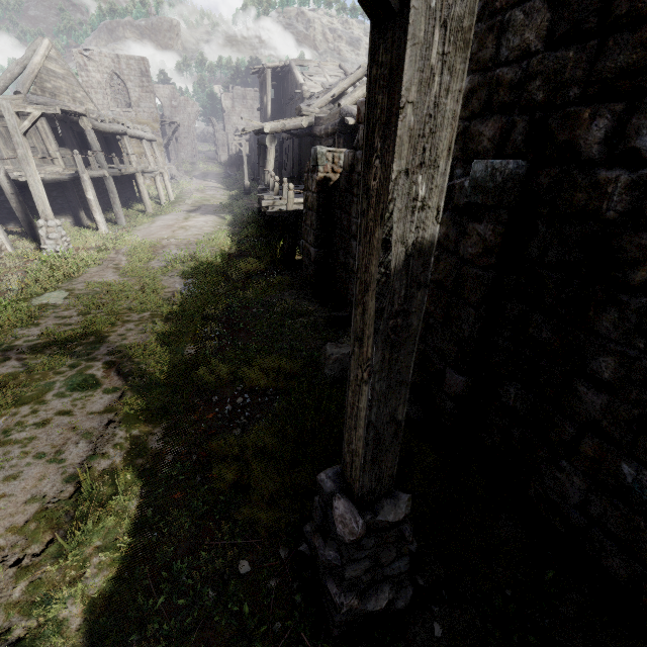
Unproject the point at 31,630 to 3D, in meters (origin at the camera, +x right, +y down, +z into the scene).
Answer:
(-2.24, 2.36, 2.49)

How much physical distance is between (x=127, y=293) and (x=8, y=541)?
6.25 m

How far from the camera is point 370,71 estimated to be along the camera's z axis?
4.45 ft

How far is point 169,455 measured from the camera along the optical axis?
411 centimetres

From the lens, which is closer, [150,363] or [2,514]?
[2,514]

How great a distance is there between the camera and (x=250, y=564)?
3057 mm

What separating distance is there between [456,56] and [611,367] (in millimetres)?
2622

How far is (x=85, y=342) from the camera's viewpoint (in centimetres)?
622

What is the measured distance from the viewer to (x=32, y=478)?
11.8ft

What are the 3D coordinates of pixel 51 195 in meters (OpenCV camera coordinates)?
(-14.15, -6.64, 16.80)

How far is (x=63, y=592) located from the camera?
263 cm

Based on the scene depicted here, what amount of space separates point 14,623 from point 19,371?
13.7 ft

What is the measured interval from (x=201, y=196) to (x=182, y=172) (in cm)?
1584

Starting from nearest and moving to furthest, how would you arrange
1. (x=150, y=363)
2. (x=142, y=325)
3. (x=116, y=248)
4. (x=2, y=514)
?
(x=2, y=514)
(x=150, y=363)
(x=142, y=325)
(x=116, y=248)

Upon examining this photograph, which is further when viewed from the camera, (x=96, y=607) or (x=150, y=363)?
(x=150, y=363)

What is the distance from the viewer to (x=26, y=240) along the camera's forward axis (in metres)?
14.2

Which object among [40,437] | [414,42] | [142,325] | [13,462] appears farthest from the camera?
[142,325]

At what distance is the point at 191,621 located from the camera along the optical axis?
8.79ft

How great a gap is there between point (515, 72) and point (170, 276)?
917 cm

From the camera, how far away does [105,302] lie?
7.89 metres

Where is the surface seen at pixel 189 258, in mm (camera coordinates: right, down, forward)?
(-4306, -2096, 10398)

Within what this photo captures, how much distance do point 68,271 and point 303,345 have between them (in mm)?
8153

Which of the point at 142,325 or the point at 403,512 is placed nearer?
the point at 403,512
